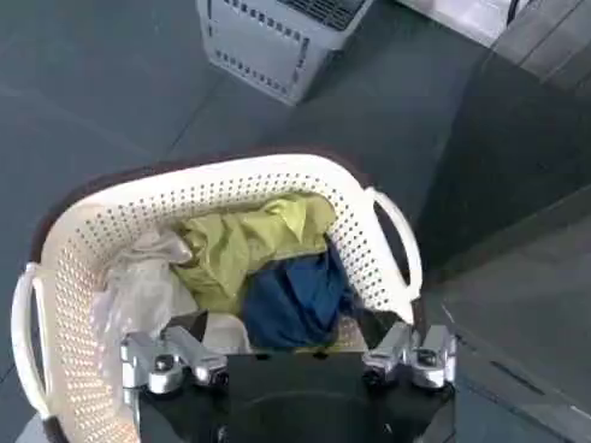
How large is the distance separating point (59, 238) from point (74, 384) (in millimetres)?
150

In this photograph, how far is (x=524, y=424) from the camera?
62.1 cm

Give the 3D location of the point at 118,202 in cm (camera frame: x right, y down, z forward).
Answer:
(-20.5, -2.2, 44.7)

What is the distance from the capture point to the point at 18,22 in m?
0.732

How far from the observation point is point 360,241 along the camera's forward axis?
1.646 ft

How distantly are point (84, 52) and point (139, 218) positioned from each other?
0.458m

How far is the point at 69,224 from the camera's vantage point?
1.371 ft

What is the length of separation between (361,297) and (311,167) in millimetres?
179

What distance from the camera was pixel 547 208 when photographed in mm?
371

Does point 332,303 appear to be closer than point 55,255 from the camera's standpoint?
No

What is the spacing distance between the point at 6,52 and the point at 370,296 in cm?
77.3

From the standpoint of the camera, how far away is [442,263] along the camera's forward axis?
514 mm

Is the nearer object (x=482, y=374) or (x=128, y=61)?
(x=482, y=374)

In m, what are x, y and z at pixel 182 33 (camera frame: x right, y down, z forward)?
(-0.235, -0.390, 0.810)

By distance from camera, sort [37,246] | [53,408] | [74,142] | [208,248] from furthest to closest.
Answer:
[74,142], [208,248], [37,246], [53,408]

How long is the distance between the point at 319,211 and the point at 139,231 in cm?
23.6

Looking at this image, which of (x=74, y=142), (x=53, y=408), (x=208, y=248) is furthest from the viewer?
(x=74, y=142)

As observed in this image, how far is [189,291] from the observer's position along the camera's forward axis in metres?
0.510

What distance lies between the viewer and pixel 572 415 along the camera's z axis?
1.751ft

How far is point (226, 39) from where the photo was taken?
0.683 metres

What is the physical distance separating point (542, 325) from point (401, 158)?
43.5 centimetres

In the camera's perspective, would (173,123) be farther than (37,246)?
Yes

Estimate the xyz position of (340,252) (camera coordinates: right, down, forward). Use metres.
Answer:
(0.060, 0.042, 0.547)
